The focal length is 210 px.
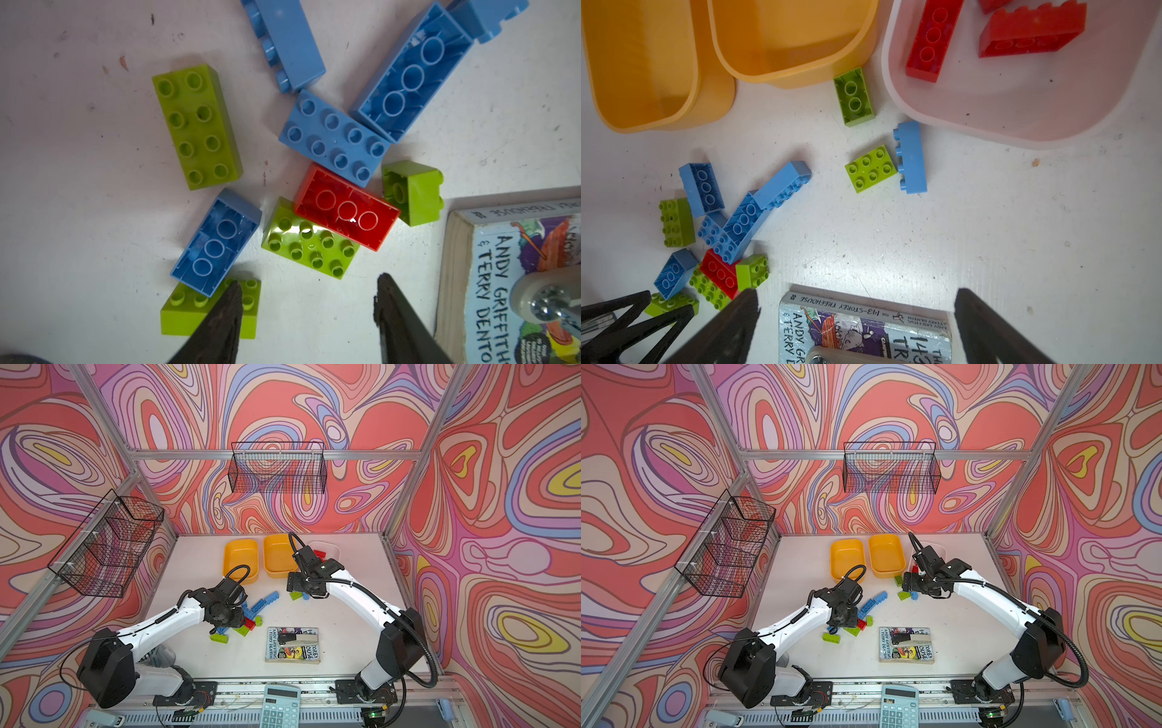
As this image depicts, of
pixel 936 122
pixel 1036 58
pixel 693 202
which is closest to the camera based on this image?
pixel 936 122

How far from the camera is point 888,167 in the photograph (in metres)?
0.22

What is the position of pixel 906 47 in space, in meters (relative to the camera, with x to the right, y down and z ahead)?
(0.033, -0.122, 0.209)

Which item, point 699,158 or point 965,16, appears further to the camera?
point 699,158

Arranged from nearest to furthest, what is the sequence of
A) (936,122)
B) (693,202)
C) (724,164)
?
(936,122) < (693,202) < (724,164)

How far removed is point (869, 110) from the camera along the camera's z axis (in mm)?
220

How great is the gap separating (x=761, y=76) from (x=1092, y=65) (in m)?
0.27

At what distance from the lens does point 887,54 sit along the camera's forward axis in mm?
168

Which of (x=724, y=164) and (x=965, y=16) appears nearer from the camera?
(x=965, y=16)

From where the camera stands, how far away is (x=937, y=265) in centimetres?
24.1

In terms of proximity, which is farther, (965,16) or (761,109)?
(761,109)

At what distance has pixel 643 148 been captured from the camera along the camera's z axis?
302mm

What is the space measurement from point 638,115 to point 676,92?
53mm

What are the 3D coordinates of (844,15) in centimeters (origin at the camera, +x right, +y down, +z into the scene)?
(-3.0, -17.1, 23.0)

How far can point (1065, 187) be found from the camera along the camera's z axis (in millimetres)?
214

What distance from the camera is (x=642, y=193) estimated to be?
0.31 m

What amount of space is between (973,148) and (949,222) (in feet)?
0.25

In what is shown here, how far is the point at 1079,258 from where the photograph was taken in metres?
0.22

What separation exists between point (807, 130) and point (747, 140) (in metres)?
0.09

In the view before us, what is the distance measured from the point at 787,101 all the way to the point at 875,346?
282 millimetres

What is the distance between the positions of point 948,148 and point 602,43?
431 millimetres

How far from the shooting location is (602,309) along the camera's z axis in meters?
0.20

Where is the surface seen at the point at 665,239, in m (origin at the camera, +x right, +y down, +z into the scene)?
(-0.294, 0.076, 0.283)
